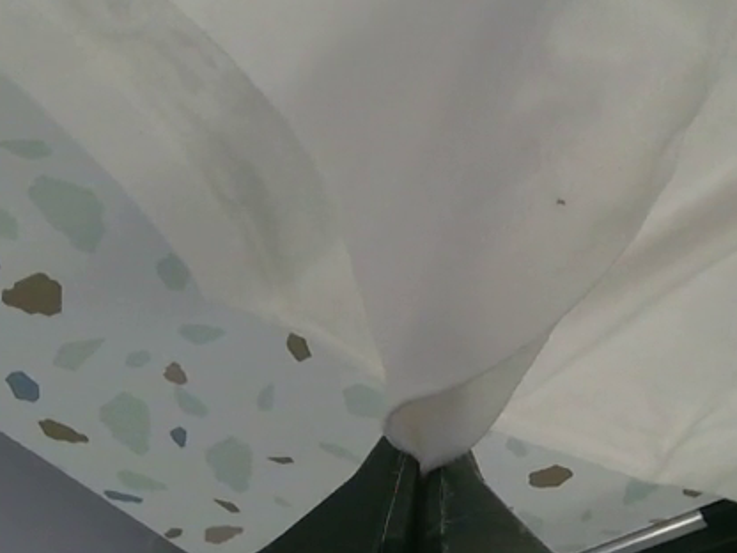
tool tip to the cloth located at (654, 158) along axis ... 3.7 inches
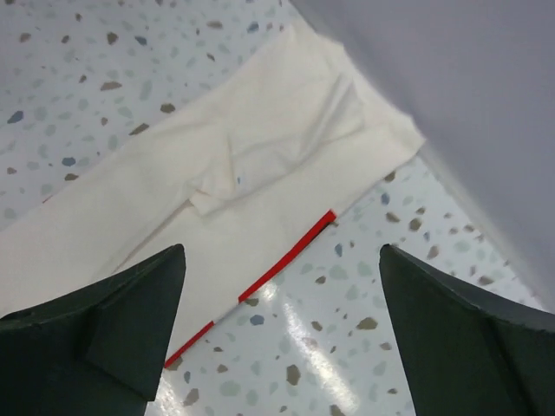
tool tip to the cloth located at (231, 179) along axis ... 8.6 inches
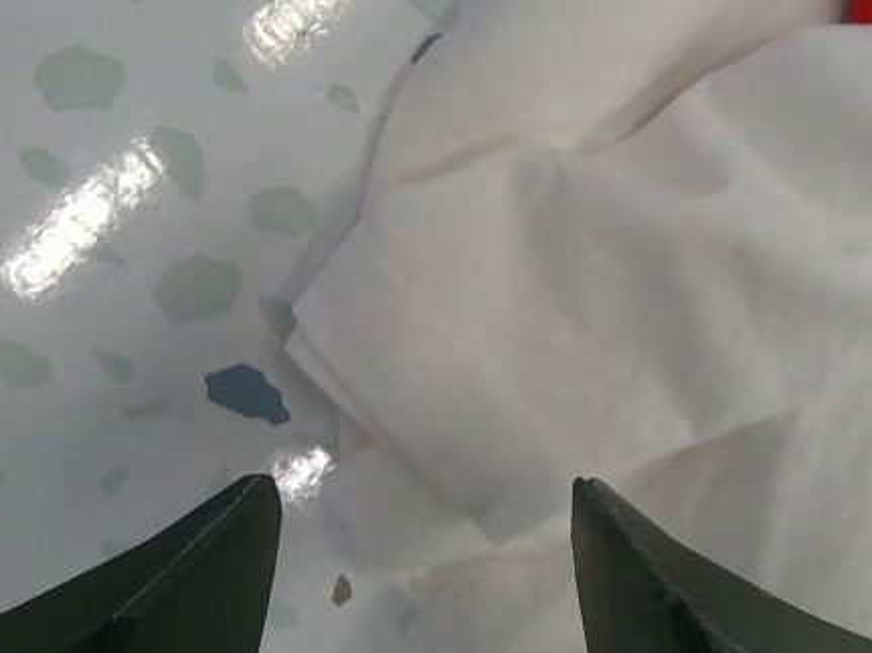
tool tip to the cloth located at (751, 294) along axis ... 1.3 inches
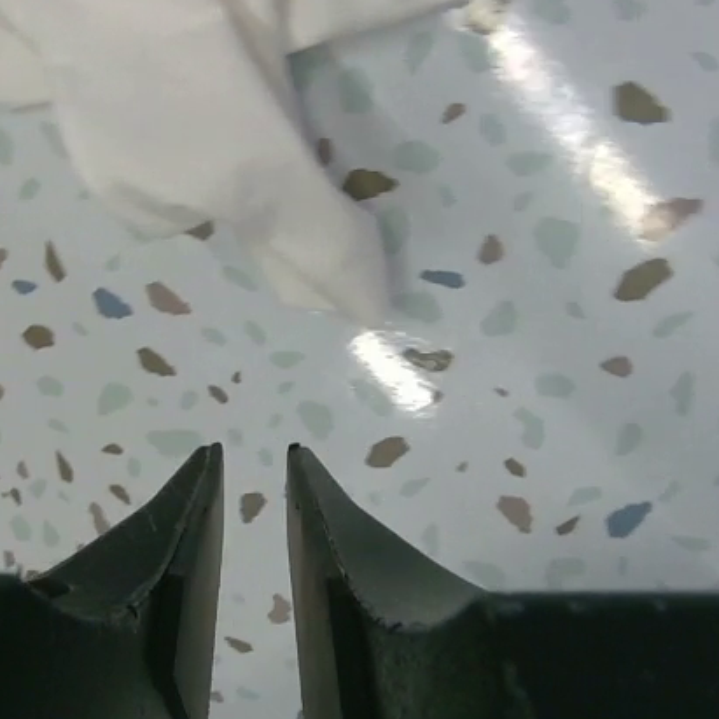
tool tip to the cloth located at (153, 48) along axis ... 6.0 inches
